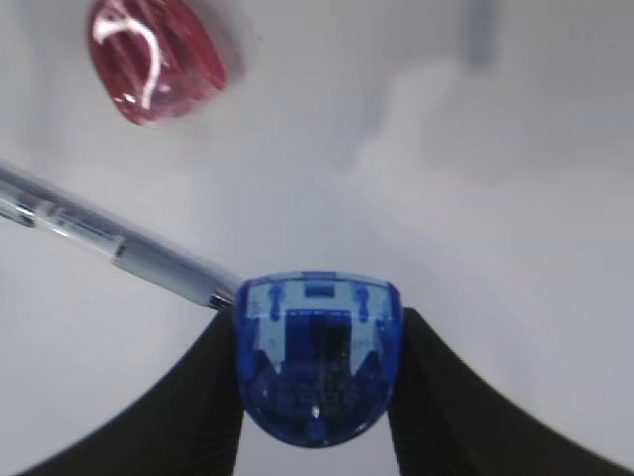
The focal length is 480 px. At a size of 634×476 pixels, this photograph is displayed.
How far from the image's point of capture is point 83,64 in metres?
0.180

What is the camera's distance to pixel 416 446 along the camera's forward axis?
0.090 meters

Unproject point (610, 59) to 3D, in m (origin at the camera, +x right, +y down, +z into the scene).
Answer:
(0.099, -0.054, 0.167)

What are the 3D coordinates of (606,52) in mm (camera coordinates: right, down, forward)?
(98, -57, 166)

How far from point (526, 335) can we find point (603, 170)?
0.247 feet

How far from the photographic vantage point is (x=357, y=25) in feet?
0.553

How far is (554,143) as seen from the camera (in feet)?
0.588

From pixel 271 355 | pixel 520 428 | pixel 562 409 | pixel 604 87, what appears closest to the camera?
pixel 520 428

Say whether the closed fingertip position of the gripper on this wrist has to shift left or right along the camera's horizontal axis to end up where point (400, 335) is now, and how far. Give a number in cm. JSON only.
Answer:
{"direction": "right", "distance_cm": 1.8}

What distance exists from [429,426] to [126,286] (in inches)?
6.68

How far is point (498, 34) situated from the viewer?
167mm

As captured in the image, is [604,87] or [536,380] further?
[536,380]

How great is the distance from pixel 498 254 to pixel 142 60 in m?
0.151

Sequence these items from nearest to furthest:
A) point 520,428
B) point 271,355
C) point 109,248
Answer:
point 520,428 → point 271,355 → point 109,248

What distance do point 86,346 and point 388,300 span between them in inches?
7.16

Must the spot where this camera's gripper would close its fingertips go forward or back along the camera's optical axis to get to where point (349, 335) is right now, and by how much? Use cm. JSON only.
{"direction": "back", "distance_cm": 2.4}

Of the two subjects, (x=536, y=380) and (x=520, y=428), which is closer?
(x=520, y=428)

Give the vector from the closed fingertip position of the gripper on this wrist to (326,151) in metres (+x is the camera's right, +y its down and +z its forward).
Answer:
(0.004, -0.051, 0.065)

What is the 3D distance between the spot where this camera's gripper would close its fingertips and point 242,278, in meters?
0.095

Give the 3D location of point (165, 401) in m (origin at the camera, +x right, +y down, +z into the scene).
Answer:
(-0.024, 0.029, 0.078)

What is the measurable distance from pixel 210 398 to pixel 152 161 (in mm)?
134

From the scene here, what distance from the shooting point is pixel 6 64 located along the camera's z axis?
182 mm

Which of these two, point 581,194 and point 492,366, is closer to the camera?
point 581,194

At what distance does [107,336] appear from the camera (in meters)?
0.226

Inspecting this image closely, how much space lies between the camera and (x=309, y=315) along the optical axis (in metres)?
0.097

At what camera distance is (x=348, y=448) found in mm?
240

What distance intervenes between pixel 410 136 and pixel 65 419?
219mm
